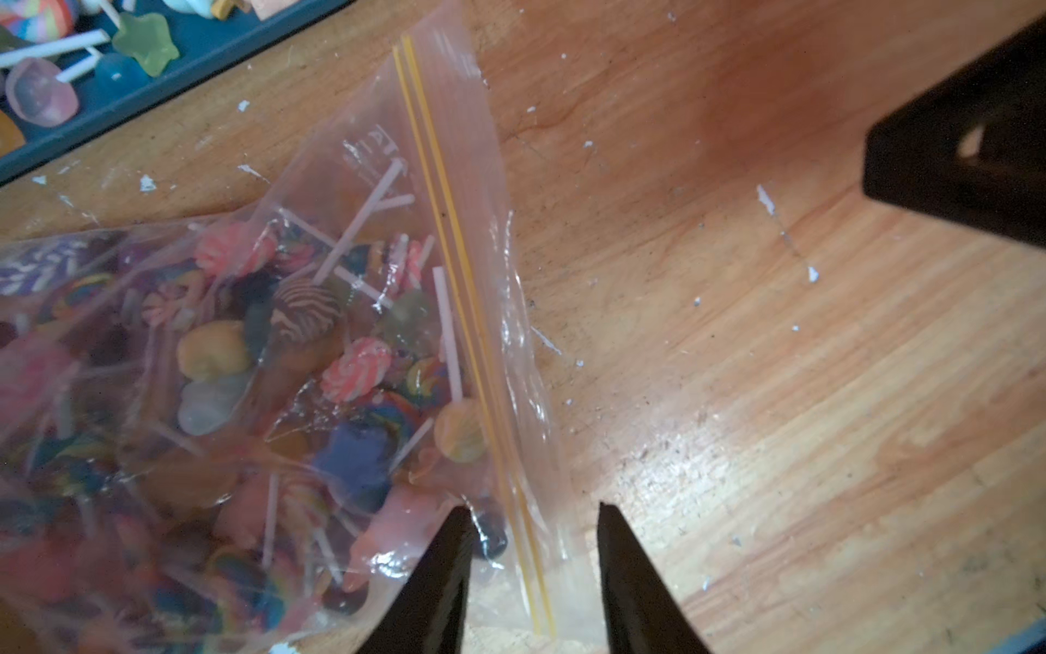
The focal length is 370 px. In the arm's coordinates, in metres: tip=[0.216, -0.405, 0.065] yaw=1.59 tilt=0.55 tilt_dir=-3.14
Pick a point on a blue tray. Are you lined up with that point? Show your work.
Blue tray: pixel (216, 44)
Where the gripper would land: (528, 464)
Gap right in the image ≈ -0.124 m
Gap up in the image ≈ 0.157 m
Image right, in the arm's axes = (cos(yaw), sin(yaw)) = (cos(1.59), sin(1.59)) = (-0.019, 1.000)
Image up, in the arm's axes = (-sin(yaw), cos(yaw)) = (-1.000, -0.019)
Move = gap right · image right + gap up · image up = -0.124 · (-0.019, 1.000) + 0.157 · (-1.000, -0.019) = (-0.155, -0.127) m
New position = tip + move = (0.216, -0.405) + (-0.155, -0.127) = (0.061, -0.532) m
Distance to move = √((-0.155)² + (-0.127)²) = 0.200 m
Lined up (within 0.02 m)? 0.200 ≥ 0.02, so no
